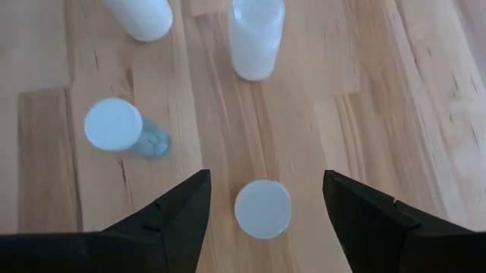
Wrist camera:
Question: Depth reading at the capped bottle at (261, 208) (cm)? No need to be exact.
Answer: 11

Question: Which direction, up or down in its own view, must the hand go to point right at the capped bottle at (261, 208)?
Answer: down

